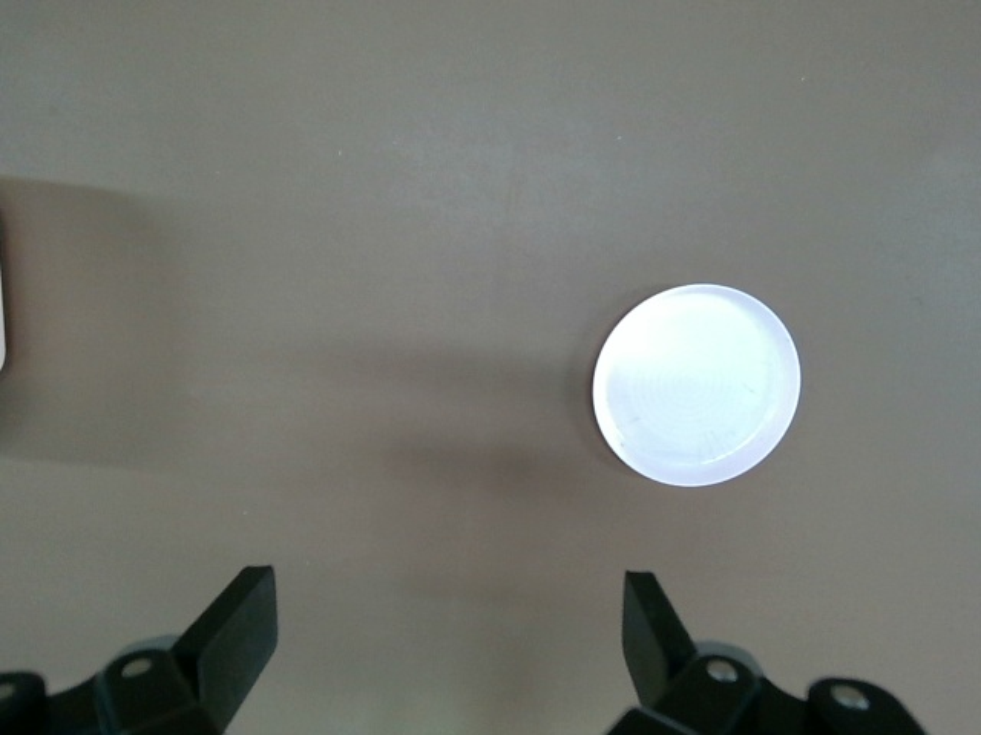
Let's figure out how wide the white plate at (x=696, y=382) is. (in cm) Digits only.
18.6
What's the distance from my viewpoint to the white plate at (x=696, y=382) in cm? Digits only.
54.3
